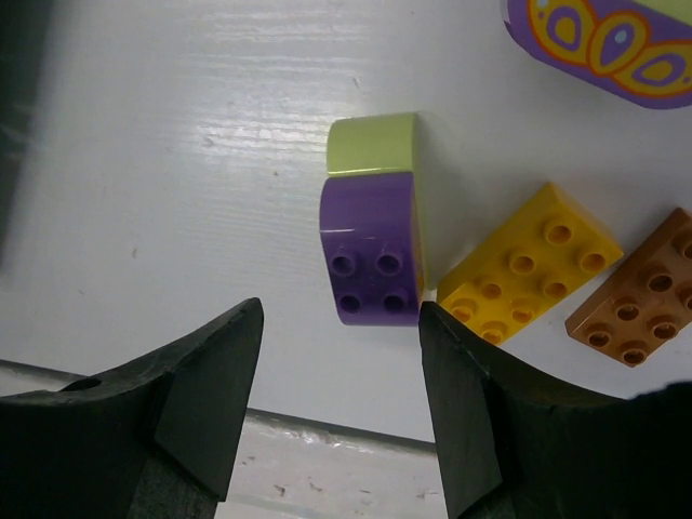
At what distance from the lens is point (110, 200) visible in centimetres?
20.6

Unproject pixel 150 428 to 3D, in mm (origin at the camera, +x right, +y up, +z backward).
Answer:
(-34, -29, -71)

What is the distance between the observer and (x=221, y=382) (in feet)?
0.348

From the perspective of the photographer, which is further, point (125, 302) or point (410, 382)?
point (125, 302)

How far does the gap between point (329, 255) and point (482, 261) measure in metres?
0.063

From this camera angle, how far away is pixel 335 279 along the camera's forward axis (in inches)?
5.72

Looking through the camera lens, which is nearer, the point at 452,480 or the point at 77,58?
the point at 452,480

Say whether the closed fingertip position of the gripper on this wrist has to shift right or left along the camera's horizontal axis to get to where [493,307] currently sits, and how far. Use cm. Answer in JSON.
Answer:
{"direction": "right", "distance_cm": 5.9}

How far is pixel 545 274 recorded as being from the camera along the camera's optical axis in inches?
6.08

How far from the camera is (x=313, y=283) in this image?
0.201 metres

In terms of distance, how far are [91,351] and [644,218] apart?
1.018ft

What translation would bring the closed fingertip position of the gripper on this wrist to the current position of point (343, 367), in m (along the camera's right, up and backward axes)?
(-0.001, -0.039, -0.073)

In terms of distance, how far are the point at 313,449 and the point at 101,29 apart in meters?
0.239

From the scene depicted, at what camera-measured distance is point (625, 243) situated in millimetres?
160

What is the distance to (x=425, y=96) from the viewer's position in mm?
150

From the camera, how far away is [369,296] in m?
0.146

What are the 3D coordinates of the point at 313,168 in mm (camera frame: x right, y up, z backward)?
(-17, 36, -173)

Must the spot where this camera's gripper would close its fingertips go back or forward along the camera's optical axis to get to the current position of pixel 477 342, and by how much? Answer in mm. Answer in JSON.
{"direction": "back", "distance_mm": 46}

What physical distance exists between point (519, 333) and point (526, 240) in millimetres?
58

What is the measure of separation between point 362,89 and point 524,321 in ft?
0.348

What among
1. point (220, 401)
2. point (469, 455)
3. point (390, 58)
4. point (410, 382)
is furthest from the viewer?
point (410, 382)

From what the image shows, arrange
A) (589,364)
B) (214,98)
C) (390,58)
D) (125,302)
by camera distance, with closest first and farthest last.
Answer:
1. (390,58)
2. (214,98)
3. (589,364)
4. (125,302)

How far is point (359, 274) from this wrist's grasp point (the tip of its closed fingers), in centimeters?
1.6

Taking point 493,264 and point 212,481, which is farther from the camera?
point 493,264

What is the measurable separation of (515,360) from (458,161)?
8.8 cm

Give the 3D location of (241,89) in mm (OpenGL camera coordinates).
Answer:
(-44, 65, -163)

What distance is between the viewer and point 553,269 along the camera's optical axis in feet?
0.502
